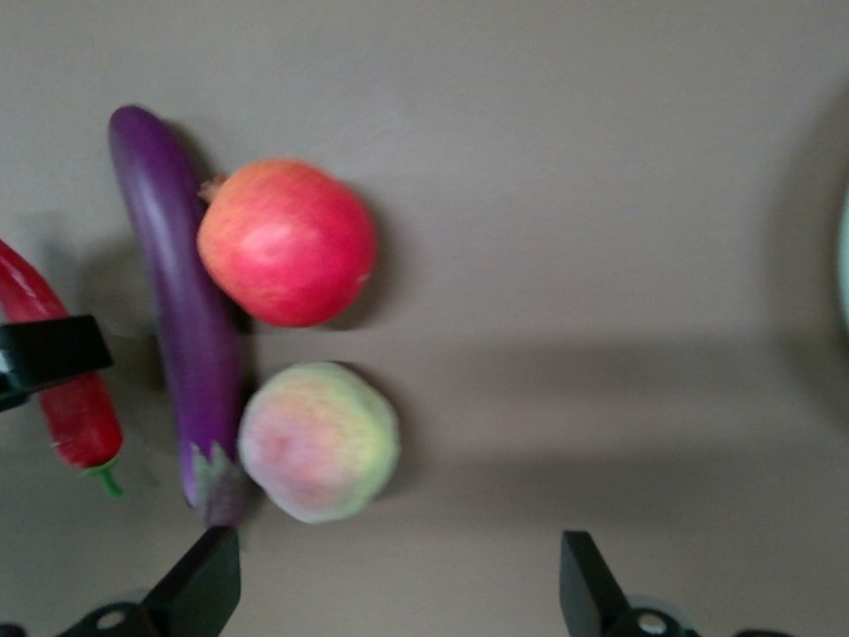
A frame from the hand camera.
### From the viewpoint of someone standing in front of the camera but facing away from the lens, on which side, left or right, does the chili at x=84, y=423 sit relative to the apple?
left

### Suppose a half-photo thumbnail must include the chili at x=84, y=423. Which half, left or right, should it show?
left

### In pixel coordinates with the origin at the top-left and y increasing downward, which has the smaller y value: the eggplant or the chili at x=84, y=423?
the eggplant

